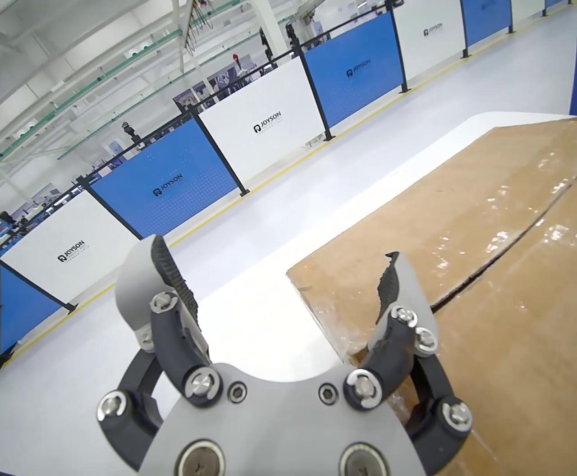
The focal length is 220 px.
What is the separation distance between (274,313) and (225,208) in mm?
2605

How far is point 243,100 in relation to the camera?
8.237 feet

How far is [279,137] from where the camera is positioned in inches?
111.44

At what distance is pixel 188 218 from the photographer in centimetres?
282.7

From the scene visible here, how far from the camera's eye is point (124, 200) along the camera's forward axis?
2476 mm

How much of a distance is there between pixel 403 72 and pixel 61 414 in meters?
5.367

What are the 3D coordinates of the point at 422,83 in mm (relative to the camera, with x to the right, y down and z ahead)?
(2152, -2420, 3088)

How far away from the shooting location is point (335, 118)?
299.0cm

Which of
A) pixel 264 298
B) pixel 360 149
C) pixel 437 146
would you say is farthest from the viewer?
pixel 360 149

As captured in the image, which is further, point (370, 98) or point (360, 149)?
point (370, 98)

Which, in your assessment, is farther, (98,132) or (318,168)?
(98,132)

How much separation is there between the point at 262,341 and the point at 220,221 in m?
2.392

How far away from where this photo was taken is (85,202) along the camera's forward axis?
7.653 feet

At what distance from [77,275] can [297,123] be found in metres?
3.440

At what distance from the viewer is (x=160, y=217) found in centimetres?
269.4

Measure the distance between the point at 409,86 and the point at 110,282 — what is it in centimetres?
515.3

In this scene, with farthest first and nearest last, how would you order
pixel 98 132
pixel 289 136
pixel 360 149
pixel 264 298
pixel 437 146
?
1. pixel 98 132
2. pixel 289 136
3. pixel 360 149
4. pixel 437 146
5. pixel 264 298

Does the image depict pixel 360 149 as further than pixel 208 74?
No

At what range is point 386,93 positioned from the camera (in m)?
3.161

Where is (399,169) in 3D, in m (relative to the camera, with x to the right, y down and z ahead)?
(0.317, -0.197, 0.565)

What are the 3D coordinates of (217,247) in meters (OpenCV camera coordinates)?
(-0.623, 0.044, 2.154)

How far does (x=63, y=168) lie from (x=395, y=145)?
8.967 m

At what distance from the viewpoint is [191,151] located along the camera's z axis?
2529 mm
